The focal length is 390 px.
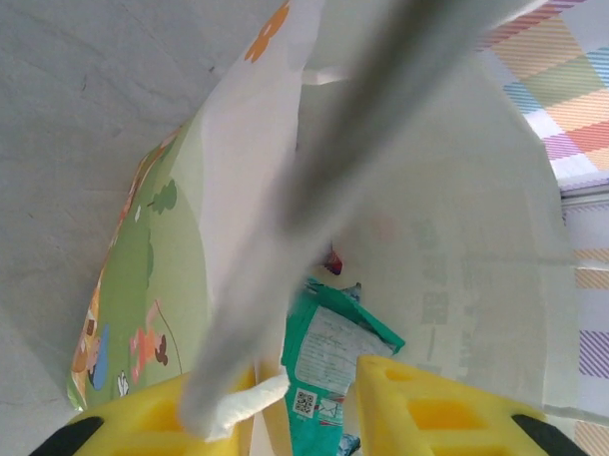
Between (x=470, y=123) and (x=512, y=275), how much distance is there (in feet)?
0.278

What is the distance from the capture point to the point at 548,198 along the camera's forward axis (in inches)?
7.14

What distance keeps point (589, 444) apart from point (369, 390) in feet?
3.013

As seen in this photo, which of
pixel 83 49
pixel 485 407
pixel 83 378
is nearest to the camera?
pixel 485 407

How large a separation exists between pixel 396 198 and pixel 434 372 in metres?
0.108

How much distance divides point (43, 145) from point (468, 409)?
31.7 centimetres

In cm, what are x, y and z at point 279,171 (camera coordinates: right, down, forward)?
(-0.6, -1.4, 9.4)

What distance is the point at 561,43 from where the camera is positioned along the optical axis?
1.697ft

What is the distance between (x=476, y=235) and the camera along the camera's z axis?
8.63 inches

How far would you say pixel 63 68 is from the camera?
291 mm

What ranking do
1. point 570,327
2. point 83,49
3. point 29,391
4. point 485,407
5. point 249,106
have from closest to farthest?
1. point 485,407
2. point 249,106
3. point 570,327
4. point 29,391
5. point 83,49

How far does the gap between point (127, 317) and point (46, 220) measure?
14.2cm

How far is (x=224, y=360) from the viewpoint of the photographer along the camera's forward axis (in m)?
0.083

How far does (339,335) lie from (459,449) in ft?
0.553

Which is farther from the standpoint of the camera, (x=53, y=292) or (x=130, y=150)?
(x=130, y=150)

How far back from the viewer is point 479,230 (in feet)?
0.710

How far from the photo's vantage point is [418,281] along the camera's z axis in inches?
9.94

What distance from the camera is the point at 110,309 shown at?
211 millimetres

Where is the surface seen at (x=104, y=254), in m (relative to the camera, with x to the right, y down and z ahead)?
(-0.153, 0.021, 0.297)

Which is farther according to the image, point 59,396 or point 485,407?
point 59,396

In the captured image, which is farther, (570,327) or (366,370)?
(570,327)

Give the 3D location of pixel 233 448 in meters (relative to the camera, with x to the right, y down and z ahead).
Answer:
(-0.013, 0.039, 0.068)

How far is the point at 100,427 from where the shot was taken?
0.060 m
